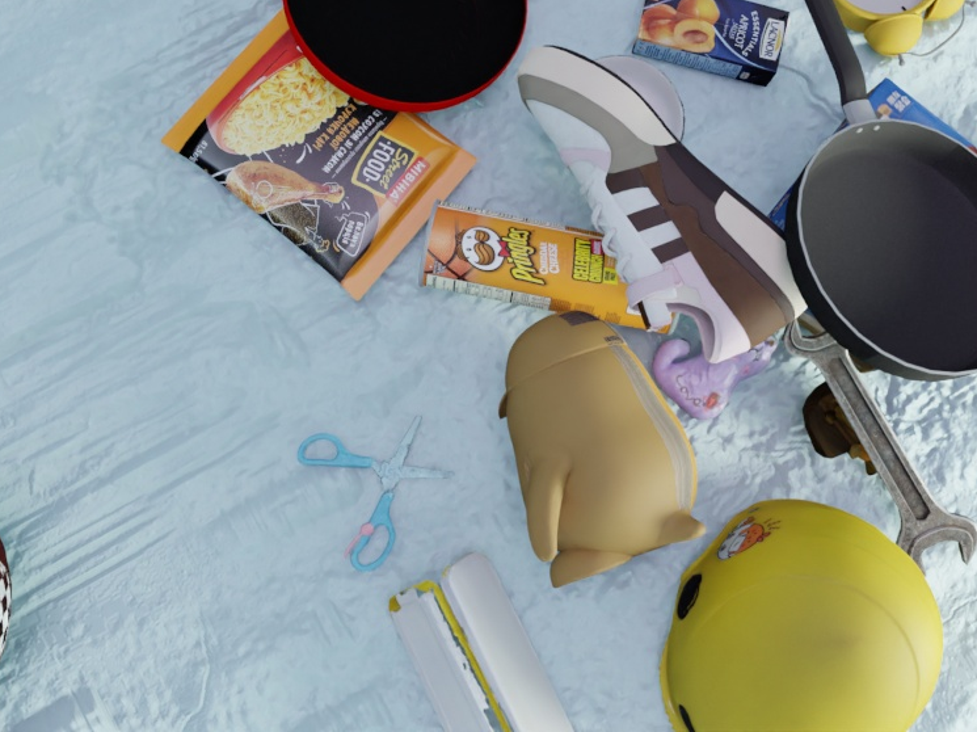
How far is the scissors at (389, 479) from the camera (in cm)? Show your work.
Edge pixels: (312, 435), (379, 567)
Real size parallel to the image plane ≈ 12.4 cm
Apparent size = √((379 - 312)² + (567 - 435)²) = 148 px
Focal length ≈ 1200 px
Distance = focal length × real size / apparent size = 1200 × 12.4 / 148 = 100.5 cm
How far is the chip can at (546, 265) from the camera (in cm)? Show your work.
Edge pixels: (421, 280), (644, 323)
Real size parallel to the image plane ≈ 19.0 cm
Apparent size = √((644 - 421)² + (323 - 280)²) = 227 px
Distance = focal length × real size / apparent size = 1200 × 19.0 / 227 = 100.4 cm
